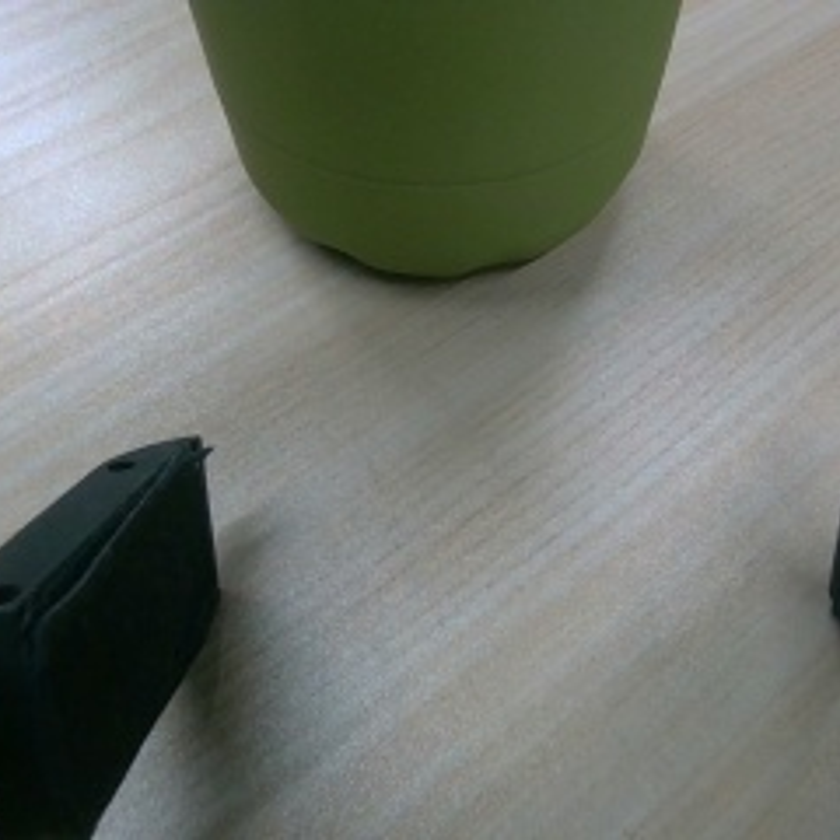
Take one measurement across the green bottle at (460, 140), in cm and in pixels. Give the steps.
Actual span ≈ 6.1 cm
Opposite edges: (236, 140), (642, 140)
Span in the image = 642 - 236 = 406 px
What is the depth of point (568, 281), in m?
0.128
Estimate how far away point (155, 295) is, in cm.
12.6
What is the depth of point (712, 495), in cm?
11.0
